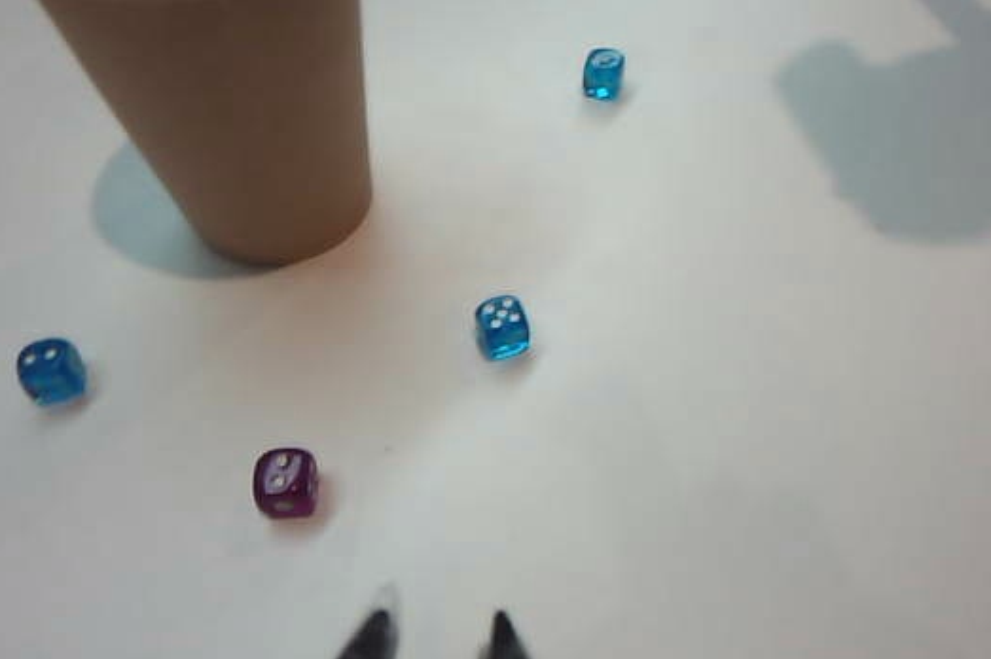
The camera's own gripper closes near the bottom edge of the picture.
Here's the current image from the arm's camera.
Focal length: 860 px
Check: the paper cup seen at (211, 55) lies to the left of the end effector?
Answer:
Yes.
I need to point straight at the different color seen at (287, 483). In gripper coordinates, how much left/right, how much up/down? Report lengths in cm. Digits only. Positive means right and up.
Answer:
(-4.3, -4.7)
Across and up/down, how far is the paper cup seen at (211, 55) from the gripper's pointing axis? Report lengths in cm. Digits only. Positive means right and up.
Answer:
(-5.5, 3.8)
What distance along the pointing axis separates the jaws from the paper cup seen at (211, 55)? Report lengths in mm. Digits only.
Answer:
112
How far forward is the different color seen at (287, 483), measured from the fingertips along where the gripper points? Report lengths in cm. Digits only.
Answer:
8.1
